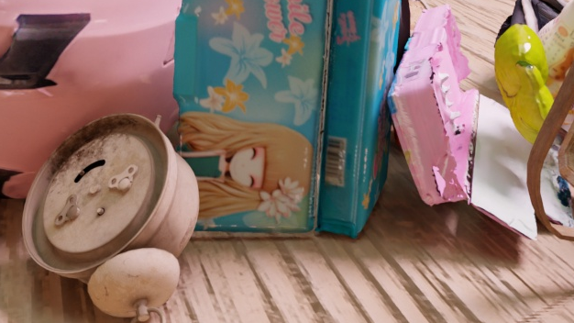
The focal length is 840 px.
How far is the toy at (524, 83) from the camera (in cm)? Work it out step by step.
Endpoints: (511, 25), (534, 141)
Actual size ≈ 8.0 cm
Size in pixels = √((534 - 511)² + (141 - 25)²) = 118 px
Distance = focal length · actual size / size in pixels = 840 · 8.0 / 118 = 56.9 cm
